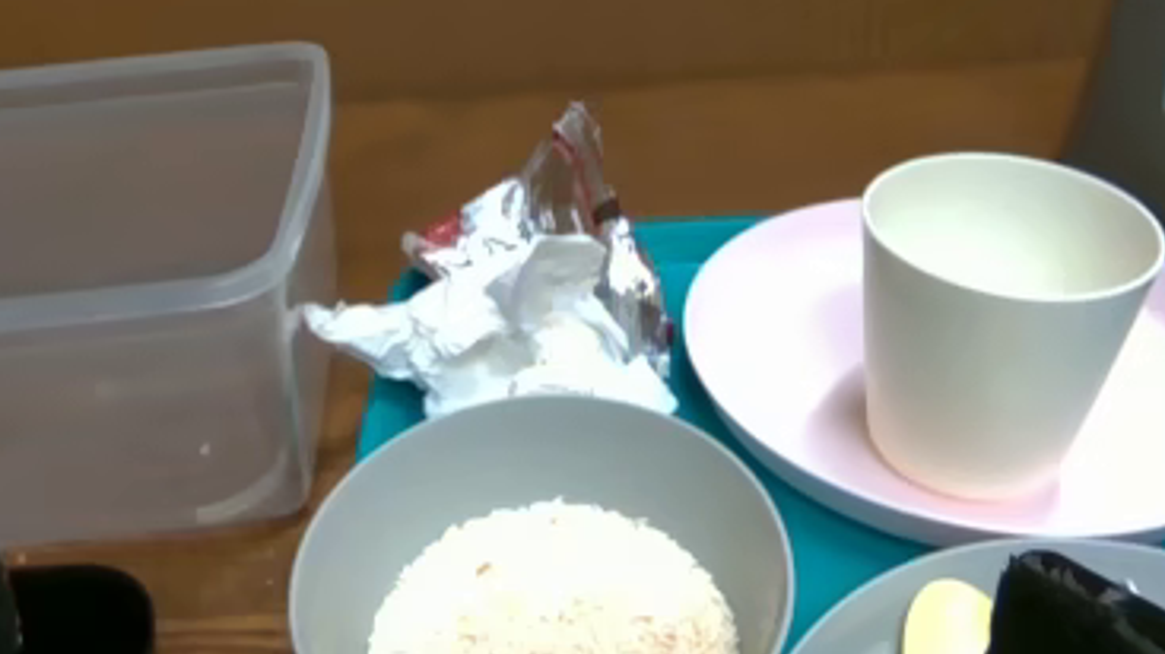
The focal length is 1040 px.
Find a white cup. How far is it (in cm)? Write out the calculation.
Location: (1014, 258)
Endpoints: (1015, 157), (1015, 493)
Span in the image = 493 − 157 = 336 px
Actual span ≈ 9.9 cm
Distance from the camera = focal length × actual span / span in the image = 1040 × 9.9 / 336 = 30.6 cm
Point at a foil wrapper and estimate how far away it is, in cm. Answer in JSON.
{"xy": [553, 201], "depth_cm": 41.7}
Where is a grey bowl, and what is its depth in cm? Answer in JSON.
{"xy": [525, 449], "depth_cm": 30.2}
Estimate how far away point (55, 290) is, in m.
0.459
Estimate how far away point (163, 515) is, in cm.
32.2
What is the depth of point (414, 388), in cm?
36.1
